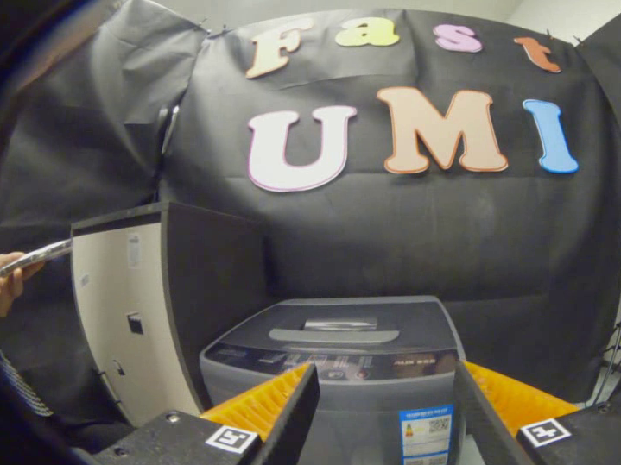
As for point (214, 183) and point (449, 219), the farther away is point (214, 183).
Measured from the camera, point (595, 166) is 33.1 cm away.
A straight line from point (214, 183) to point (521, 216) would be 55.2 cm long.
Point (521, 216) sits 37.6 cm from the camera.
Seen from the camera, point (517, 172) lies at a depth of 38.0 cm.
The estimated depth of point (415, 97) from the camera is 42.7 cm.
